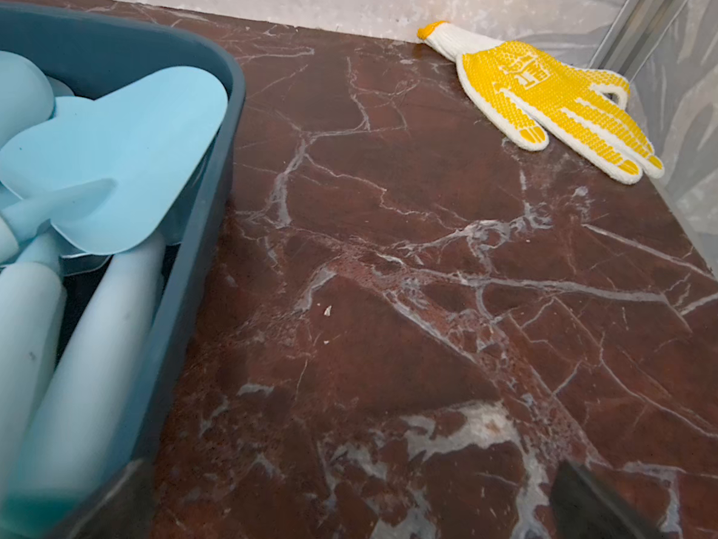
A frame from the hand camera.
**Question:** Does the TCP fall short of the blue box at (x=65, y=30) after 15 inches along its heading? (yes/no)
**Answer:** no

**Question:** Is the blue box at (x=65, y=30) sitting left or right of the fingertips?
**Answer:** left

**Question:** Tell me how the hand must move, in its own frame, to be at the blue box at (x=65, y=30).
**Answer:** left: 6.1 inches; up: 3.4 inches; forward: 6.9 inches

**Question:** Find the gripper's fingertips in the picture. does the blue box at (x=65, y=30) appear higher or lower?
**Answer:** higher

